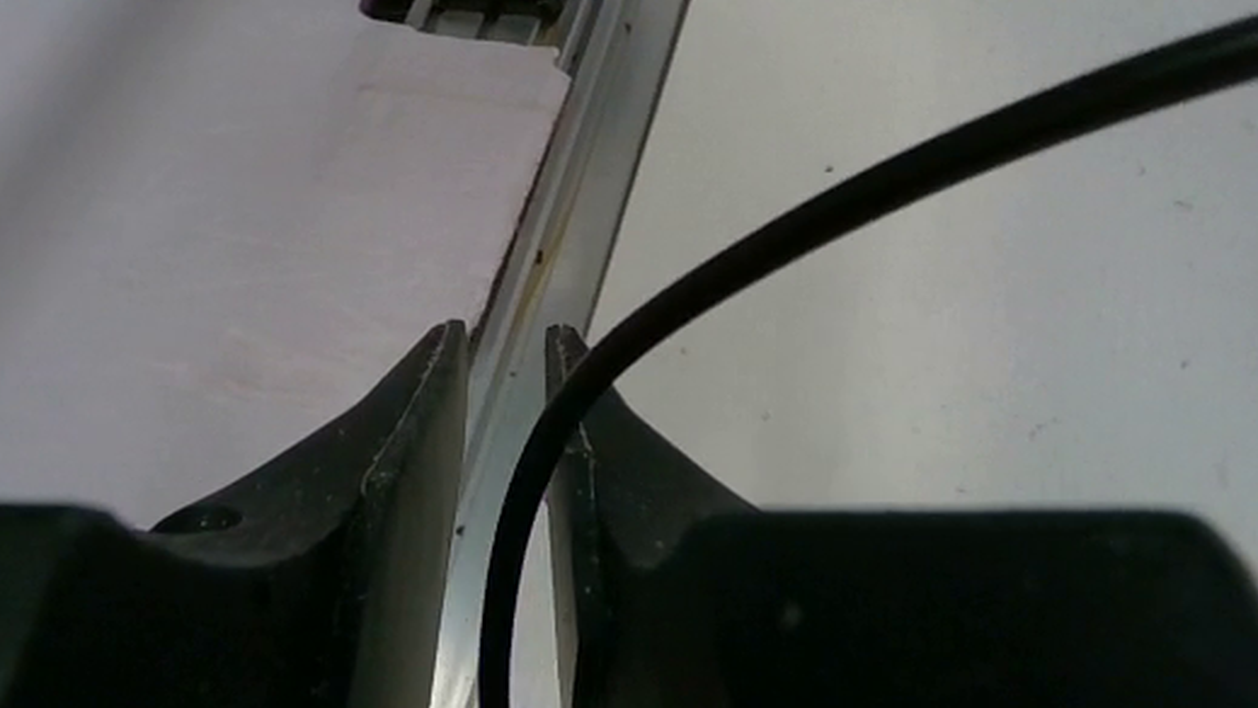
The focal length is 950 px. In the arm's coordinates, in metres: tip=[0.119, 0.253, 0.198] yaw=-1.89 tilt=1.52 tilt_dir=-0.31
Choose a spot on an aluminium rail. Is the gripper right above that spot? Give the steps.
Aluminium rail: pixel (616, 112)
Where the gripper would land: (602, 640)
Offset right in the image ≈ 0.014 m
Offset up in the image ≈ 0.223 m
Image right, in the arm's axes = (cos(yaw), sin(yaw)) = (cos(-1.89), sin(-1.89)) = (-0.314, -0.949)
Image up, in the arm's axes = (-sin(yaw), cos(yaw)) = (0.949, -0.314)
Move = offset right × image right + offset up × image up = 0.014 × (-0.314, -0.949) + 0.223 × (0.949, -0.314) = (0.207, -0.083) m
Goal = tip + move = (0.119, 0.253) + (0.207, -0.083) = (0.326, 0.170) m
Length of the move = √(0.207² + (-0.083)²) = 0.223 m
Lined up (within 0.02 m)? 0.223 ≥ 0.02, so no
